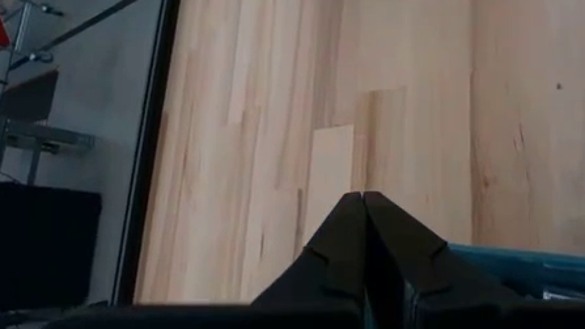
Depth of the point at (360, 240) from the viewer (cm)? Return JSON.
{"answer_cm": 7.9}
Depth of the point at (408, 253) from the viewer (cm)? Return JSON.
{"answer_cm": 7.2}
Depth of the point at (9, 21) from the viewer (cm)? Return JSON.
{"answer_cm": 349.8}
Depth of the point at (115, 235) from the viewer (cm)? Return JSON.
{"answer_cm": 224.8}
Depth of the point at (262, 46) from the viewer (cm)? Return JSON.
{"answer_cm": 42.9}
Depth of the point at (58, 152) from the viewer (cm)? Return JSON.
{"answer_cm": 289.0}
